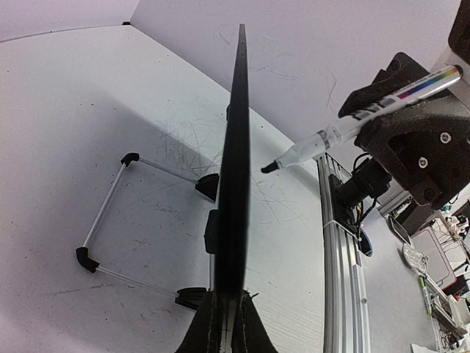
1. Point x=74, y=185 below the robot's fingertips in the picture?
no
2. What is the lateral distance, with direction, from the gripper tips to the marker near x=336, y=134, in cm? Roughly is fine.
right by 5 centimetres
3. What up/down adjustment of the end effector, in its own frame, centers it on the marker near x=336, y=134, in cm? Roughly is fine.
up by 6 centimetres
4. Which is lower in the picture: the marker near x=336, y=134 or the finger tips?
the finger tips
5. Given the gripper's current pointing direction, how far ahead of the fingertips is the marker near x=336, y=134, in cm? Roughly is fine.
3 centimetres
